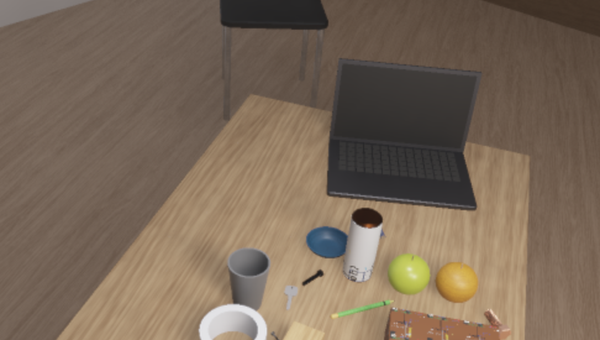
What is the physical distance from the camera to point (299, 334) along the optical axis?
0.957 meters

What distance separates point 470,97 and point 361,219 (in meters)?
0.517

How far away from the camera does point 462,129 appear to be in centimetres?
146.2

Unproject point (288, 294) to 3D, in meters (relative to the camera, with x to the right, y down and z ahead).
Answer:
(-0.020, 0.214, 1.087)

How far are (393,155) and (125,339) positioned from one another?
73.5cm

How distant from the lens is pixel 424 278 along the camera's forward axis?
1081 millimetres

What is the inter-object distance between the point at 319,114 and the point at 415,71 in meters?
0.290

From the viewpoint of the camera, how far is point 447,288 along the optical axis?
107.7 centimetres

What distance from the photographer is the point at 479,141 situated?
112.03 inches

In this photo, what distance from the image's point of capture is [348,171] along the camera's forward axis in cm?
138.7

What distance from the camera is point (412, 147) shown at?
58.49 inches

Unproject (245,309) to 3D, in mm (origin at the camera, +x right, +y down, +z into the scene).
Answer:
(-86, 219, 993)

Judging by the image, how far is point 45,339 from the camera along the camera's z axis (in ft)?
5.831

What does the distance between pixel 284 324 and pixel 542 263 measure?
146.4cm

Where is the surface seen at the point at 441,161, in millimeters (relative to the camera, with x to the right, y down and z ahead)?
(318, -19, 1447)

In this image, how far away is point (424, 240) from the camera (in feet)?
4.064
